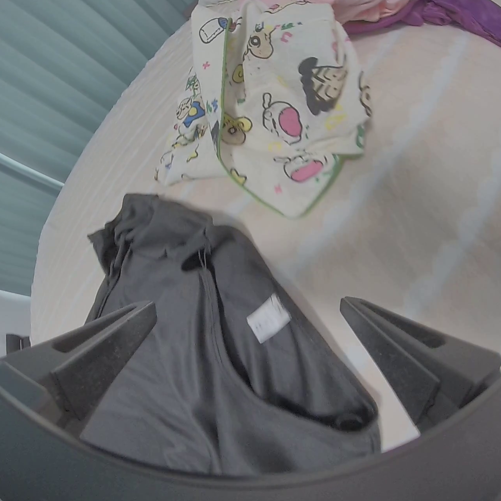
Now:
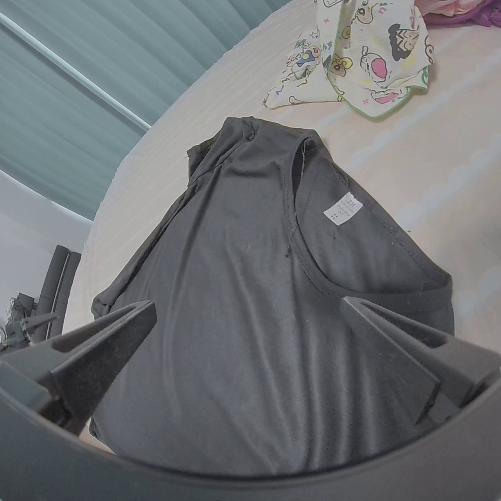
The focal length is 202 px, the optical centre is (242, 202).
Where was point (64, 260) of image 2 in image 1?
[17, 349]
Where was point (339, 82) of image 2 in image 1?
[237, 157]
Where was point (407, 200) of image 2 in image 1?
[352, 343]
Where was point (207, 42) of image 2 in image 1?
[106, 81]
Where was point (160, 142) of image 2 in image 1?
[69, 214]
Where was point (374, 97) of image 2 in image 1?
[288, 172]
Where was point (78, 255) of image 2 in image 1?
[28, 338]
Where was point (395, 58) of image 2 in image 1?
[314, 111]
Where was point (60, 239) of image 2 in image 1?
[5, 327]
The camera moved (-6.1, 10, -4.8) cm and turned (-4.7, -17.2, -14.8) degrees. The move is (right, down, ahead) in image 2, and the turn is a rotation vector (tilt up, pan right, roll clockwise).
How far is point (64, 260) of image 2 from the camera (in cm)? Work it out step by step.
In image 1: (17, 349)
Lens distortion: too large to triangulate
Depth by eye ≈ 173.2 cm
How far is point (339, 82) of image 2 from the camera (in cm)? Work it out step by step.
In image 1: (237, 157)
Lens distortion: too large to triangulate
Depth by eye ≈ 20.9 cm
